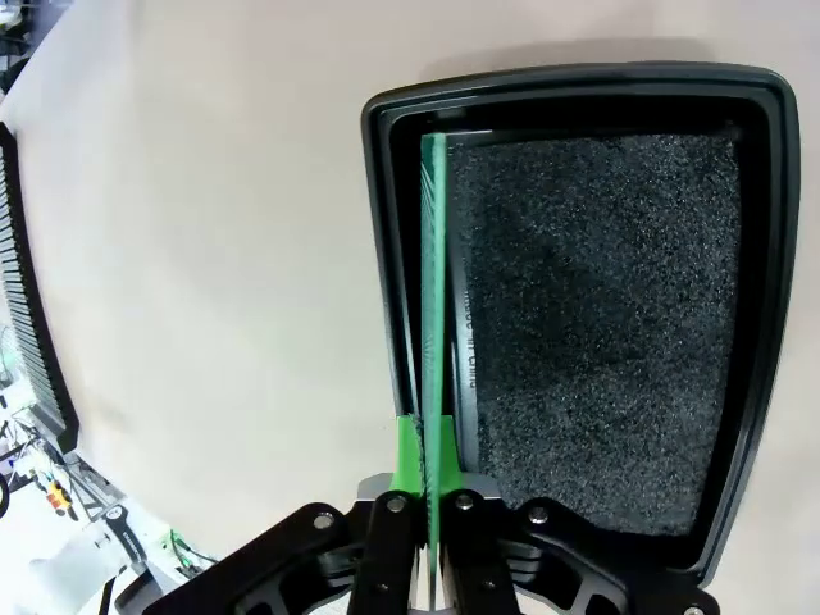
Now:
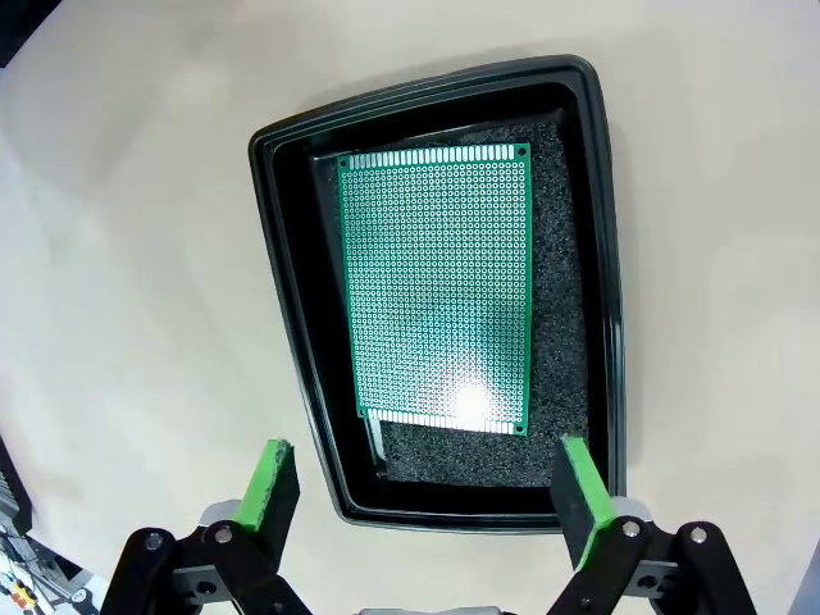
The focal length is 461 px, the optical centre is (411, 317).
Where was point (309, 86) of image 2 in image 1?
[436, 45]
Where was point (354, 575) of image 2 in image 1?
hidden
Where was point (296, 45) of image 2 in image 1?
out of view
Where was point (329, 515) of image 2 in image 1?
hidden
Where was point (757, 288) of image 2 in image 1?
out of view
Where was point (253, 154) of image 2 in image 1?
[366, 122]
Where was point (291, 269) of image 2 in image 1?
[402, 265]
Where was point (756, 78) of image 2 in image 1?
out of view
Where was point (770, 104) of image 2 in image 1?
out of view
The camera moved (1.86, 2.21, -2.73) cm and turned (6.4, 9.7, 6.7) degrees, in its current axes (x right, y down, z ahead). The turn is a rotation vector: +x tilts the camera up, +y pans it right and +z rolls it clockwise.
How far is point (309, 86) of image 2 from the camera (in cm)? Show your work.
Same point in image 1: (436, 45)
Lens distortion: too large to triangulate
Estimated depth ≈ 19.5 cm
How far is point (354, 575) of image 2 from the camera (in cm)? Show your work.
Same point in image 1: hidden, so can't triangulate
Estimated depth ≈ 27.3 cm
